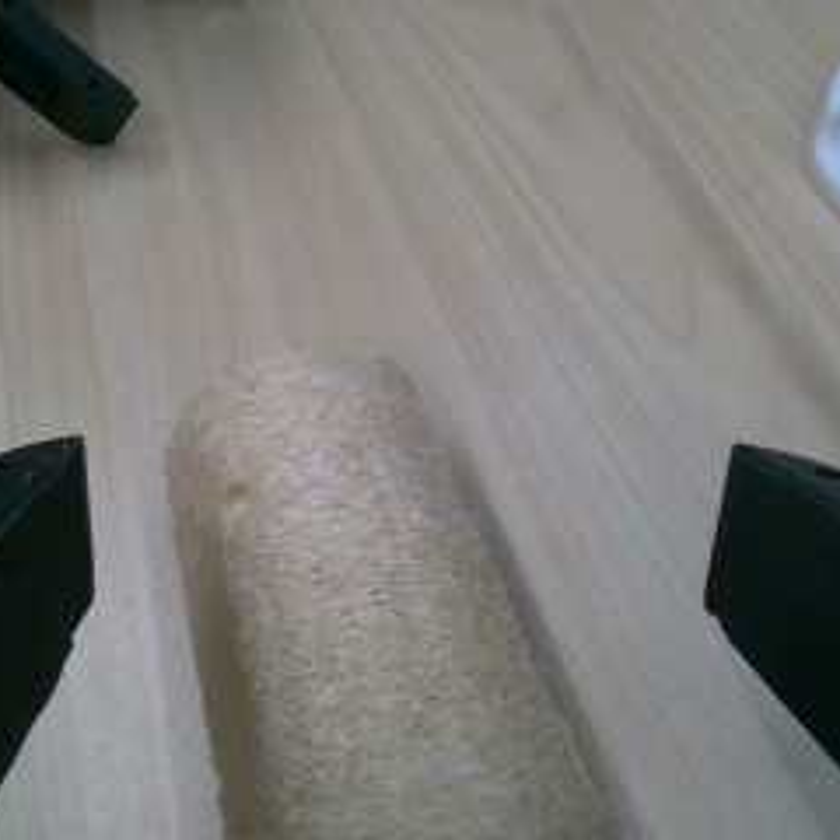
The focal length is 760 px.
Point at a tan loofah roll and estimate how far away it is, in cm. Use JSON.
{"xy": [383, 722], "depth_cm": 9.1}
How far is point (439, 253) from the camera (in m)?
0.191
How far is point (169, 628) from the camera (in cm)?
14.9
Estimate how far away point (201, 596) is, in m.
0.115
